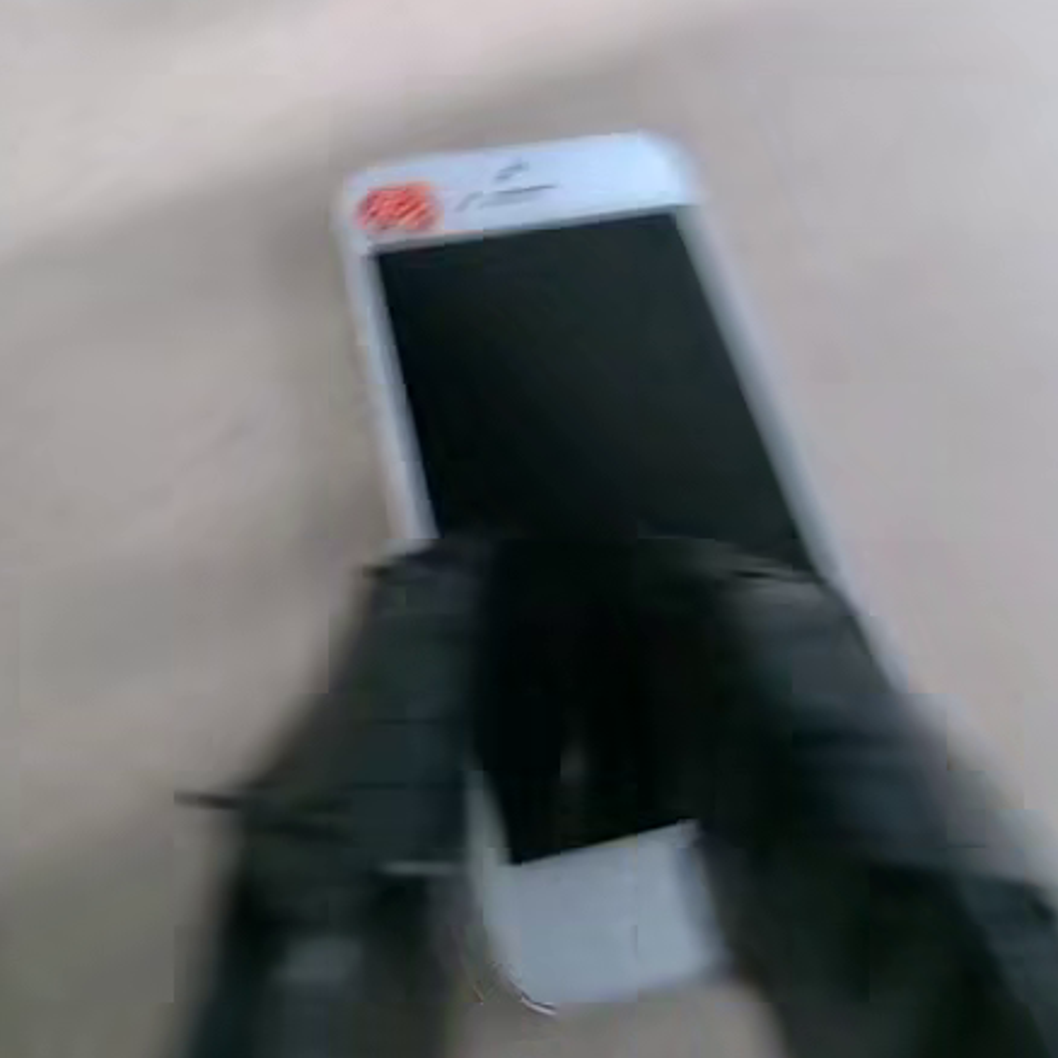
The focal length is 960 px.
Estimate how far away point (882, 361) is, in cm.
13.5
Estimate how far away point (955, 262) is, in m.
0.144
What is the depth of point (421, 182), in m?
0.144
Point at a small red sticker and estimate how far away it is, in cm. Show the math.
Location: (394, 208)
Opposite edges: (358, 209), (437, 205)
Apparent size = sqrt((437 - 358)^2 + (209 - 205)^2) = 79 px
Actual size ≈ 1.2 cm
Distance from the camera = focal length * actual size / apparent size = 960 * 1.2 / 79 = 14.6 cm
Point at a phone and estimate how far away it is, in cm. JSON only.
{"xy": [522, 257], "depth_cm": 13.7}
